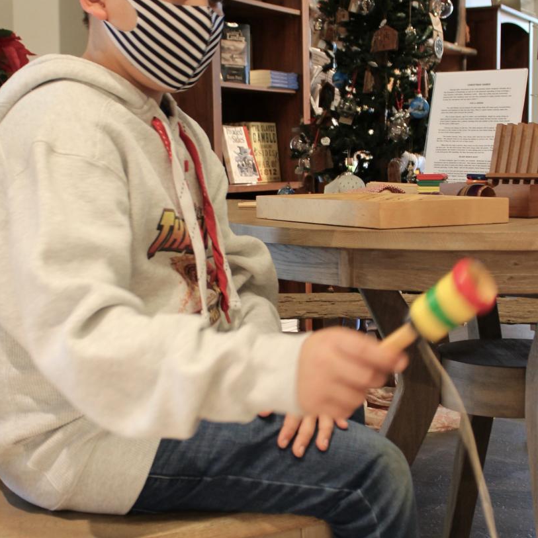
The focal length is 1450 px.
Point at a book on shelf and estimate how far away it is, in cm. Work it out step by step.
Location: (239, 155)
Edge pixels: (231, 124), (246, 184)
Size in the image = √((246 − 231)² + (184 − 124)²) = 62 px
Actual size ≈ 20.4 cm
Depth = focal length × actual size ÷ size in the image = 1450 × 20.4 ÷ 62 = 477.1 cm
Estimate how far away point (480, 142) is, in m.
2.93
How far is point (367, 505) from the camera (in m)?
1.60
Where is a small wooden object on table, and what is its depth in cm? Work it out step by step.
Location: (382, 210)
Edge pixels: (256, 208), (507, 212)
Size in the image = √((507 − 256)² + (212 − 208)²) = 251 px
Actual size ≈ 34.2 cm
Depth = focal length × actual size ÷ size in the image = 1450 × 34.2 ÷ 251 = 197.6 cm
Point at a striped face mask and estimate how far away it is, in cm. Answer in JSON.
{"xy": [166, 38], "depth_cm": 168.9}
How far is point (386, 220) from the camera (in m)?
1.92
